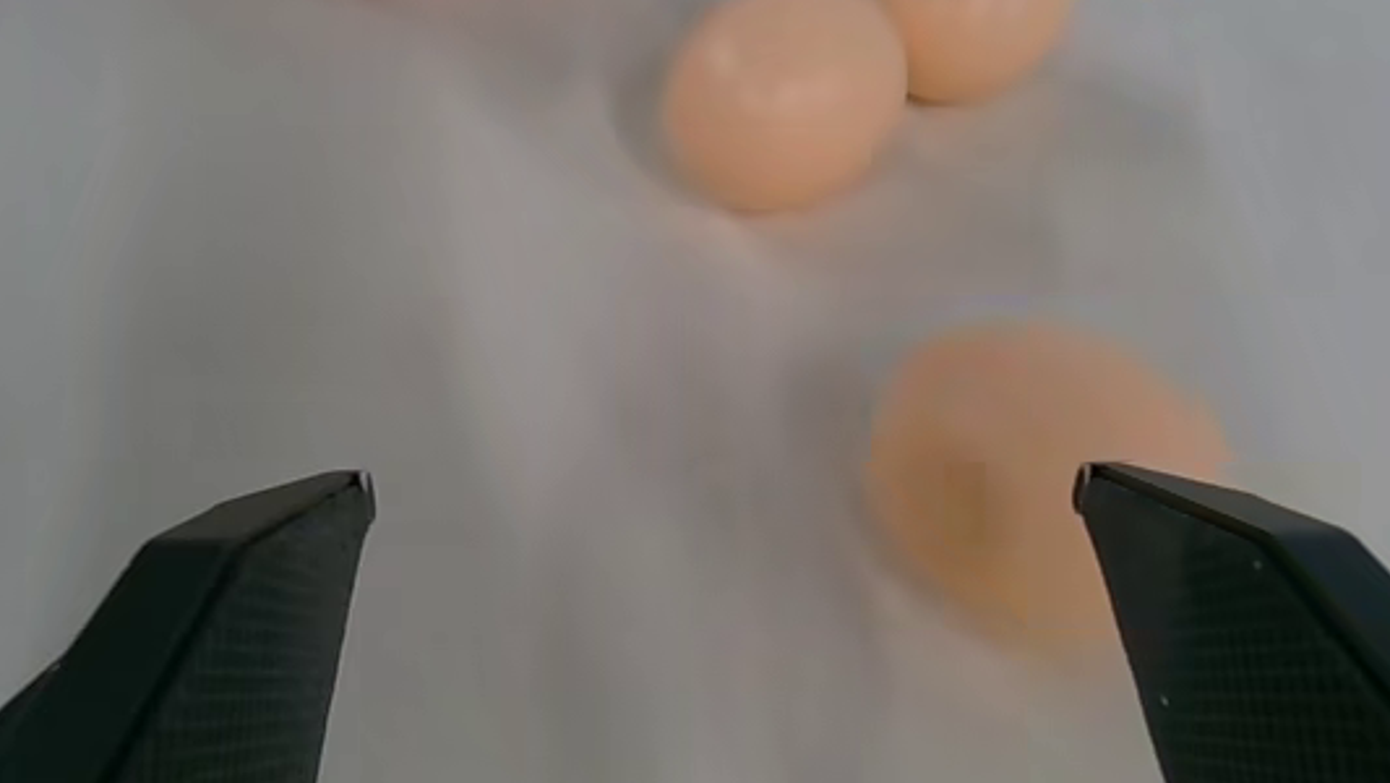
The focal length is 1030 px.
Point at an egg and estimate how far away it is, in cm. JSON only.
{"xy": [788, 79], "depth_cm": 17.5}
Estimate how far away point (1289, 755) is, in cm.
6.9
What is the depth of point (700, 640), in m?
0.144
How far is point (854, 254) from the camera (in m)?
0.189
